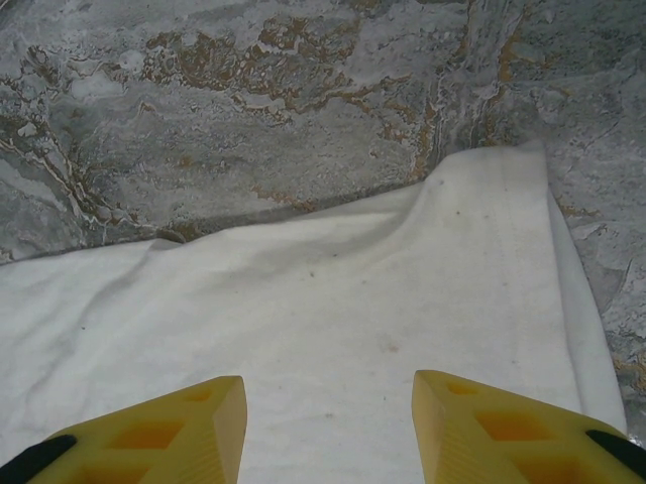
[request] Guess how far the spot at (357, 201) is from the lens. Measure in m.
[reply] Around 0.184 metres.
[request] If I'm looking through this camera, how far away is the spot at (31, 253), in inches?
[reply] Estimated at 10.3 inches.
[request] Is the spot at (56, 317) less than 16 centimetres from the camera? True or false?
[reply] False
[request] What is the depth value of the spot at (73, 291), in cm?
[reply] It's roughly 25.3 centimetres from the lens.
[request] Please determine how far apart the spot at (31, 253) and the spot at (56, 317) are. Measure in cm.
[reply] Just about 4.6 centimetres.
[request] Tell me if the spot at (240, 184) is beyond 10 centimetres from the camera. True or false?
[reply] True
